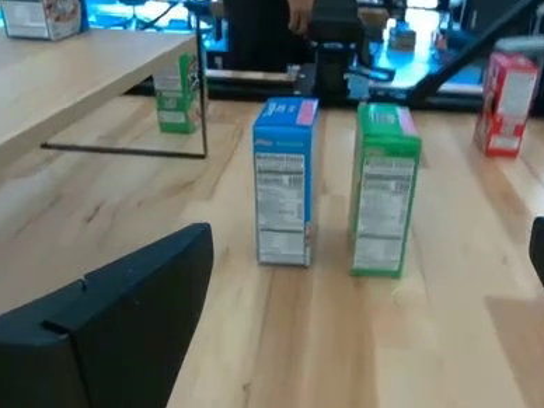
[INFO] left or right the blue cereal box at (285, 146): left
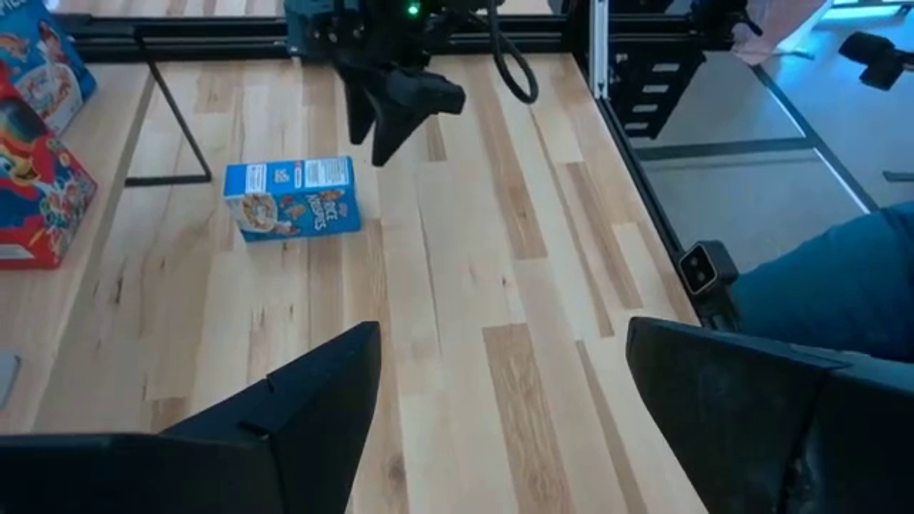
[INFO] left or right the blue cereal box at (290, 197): left
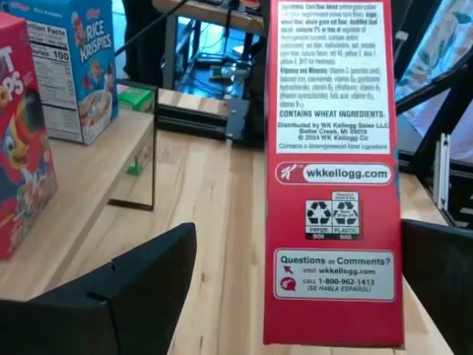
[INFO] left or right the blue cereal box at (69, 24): left
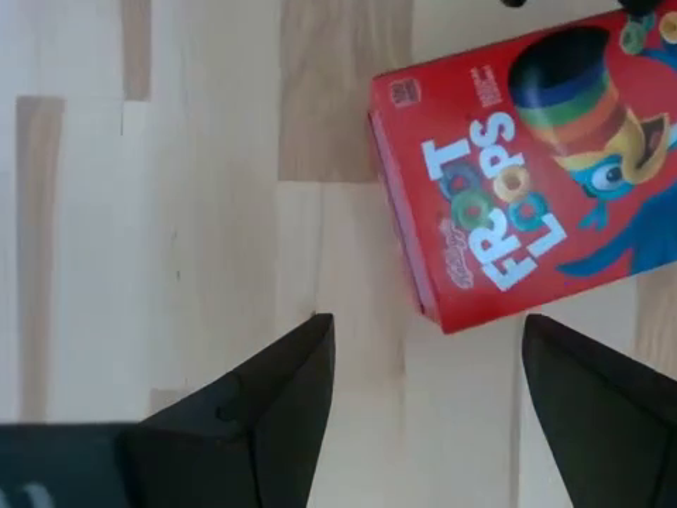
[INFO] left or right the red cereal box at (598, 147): right
